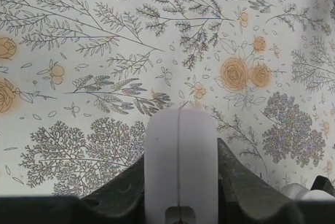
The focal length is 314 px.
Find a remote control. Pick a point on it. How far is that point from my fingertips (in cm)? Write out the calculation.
Where the fingertips would meet: pixel (192, 144), depth ≈ 14.9 cm
Remote control: pixel (181, 137), depth ≈ 6.8 cm
Forward = object depth − fingertip depth = 6.8 − 14.9 = -8.1 cm
Right of the fingertips ≈ -0.1 cm
Down from the fingertips ≈ -1.1 cm
Straight-line distance = √(forward² + right² + down²) = √((-8.1)² + (-0.1)² + (-1.1)²) = 8.2 cm
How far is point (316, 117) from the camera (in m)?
0.44
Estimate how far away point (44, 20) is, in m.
0.27
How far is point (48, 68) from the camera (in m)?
0.27
